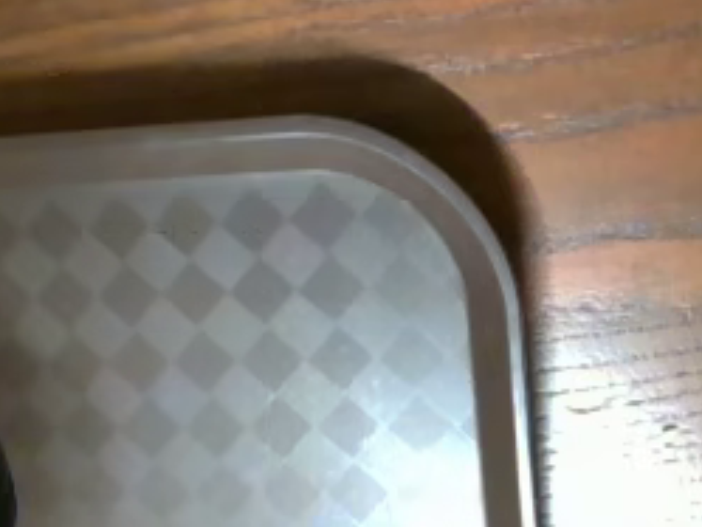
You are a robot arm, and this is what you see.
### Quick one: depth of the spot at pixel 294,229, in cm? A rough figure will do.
22 cm.

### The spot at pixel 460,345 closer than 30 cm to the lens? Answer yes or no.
Yes.

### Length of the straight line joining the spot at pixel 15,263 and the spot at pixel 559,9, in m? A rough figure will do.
0.15 m.

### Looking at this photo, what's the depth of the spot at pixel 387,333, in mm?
221 mm.

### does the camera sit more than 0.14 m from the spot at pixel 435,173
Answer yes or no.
Yes.

